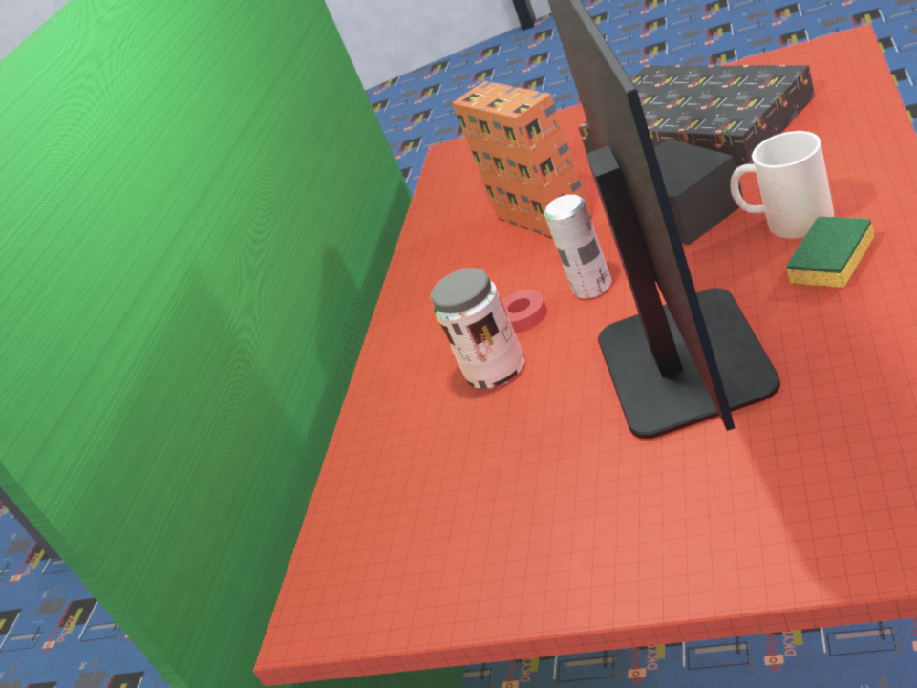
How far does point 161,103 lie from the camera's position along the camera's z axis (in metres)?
1.29

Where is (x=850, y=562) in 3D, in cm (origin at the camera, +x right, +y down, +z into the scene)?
(34.6, 19.3, 94.1)

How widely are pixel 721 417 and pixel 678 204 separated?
507mm

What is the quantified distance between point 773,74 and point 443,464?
0.81 m

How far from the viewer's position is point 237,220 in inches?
55.46

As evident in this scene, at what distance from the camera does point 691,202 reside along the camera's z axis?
139.2 cm

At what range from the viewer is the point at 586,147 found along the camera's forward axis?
1.71 m

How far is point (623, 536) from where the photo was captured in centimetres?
106.0

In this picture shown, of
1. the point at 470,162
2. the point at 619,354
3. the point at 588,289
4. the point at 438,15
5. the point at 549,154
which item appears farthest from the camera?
the point at 438,15

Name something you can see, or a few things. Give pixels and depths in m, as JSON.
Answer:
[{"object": "sponge", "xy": [830, 251], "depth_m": 1.252}]

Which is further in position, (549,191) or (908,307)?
(549,191)

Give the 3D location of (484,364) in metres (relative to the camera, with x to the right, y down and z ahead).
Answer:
(0.032, 0.025, 1.299)

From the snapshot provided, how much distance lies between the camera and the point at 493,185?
1.60 metres

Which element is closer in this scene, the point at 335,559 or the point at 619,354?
the point at 335,559

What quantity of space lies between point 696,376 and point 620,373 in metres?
0.09

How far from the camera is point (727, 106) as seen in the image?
1.57 m

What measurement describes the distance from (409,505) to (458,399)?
0.580 ft

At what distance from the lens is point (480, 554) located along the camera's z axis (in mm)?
1111
